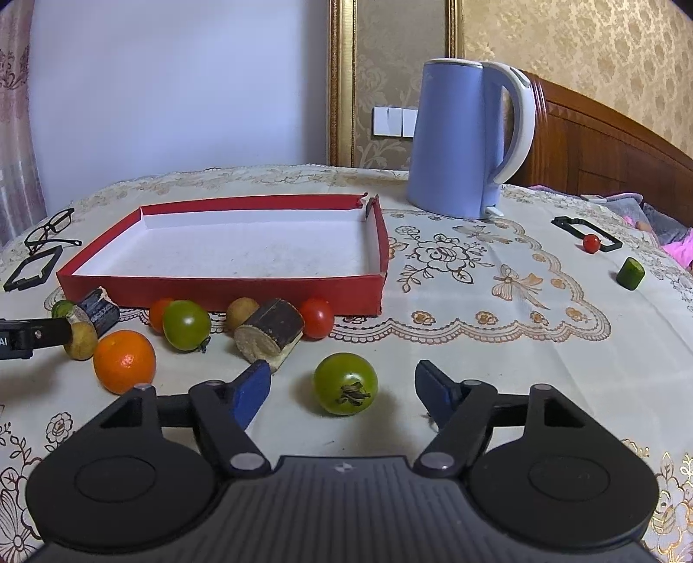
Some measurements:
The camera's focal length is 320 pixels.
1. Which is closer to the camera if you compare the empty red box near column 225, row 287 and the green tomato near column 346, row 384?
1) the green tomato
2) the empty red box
1
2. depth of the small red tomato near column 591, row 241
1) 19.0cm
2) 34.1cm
2
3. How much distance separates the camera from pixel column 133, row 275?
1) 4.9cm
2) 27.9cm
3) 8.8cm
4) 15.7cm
2
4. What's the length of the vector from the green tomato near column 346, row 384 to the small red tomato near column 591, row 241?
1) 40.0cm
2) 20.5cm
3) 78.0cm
1
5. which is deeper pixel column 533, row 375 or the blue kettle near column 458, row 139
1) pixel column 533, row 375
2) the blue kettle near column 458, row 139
2
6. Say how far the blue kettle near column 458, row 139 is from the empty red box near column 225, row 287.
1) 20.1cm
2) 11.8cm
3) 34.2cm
3
